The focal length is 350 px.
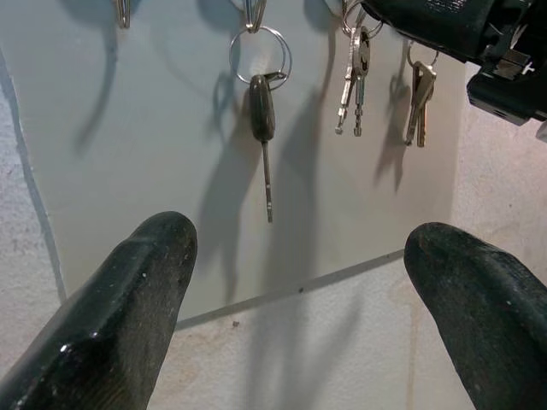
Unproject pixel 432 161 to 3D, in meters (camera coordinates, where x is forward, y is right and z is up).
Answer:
(0.274, 0.124, 0.034)

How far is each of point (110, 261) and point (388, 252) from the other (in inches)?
9.66

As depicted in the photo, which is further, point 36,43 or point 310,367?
point 310,367

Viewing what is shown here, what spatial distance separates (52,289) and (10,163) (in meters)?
0.065

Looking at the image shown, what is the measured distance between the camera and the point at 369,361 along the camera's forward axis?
0.309m

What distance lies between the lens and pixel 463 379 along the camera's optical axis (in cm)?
7.7

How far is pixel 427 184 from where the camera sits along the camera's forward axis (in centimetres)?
27.9

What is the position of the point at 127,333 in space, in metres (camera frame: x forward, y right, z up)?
(0.060, -0.026, -0.023)

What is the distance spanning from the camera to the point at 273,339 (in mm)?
251

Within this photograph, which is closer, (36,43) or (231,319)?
(36,43)

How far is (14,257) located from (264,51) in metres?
0.161

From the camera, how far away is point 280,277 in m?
0.237

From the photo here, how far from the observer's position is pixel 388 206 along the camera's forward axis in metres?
0.263

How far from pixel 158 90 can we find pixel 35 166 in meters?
0.066

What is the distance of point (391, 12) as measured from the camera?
0.469ft

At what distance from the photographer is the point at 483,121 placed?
0.297m
